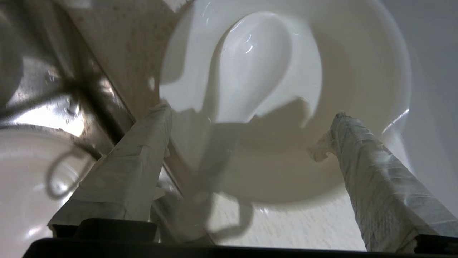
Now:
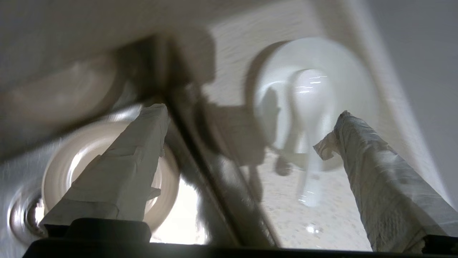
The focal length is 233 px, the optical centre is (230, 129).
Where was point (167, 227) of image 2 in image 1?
hidden
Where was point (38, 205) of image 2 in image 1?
out of view
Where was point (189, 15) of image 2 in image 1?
out of view
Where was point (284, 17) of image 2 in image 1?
out of view
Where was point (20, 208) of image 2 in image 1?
out of view
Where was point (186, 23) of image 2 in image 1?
out of view
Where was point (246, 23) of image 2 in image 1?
out of view
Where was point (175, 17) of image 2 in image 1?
out of view
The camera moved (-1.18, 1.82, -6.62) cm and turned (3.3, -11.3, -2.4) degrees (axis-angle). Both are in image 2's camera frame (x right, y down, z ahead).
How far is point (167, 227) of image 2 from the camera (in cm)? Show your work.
Match in image 1: hidden, so can't triangulate
Depth: about 40.7 cm
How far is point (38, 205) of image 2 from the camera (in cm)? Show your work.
Match in image 1: out of view, so can't triangulate
Depth: about 36.9 cm
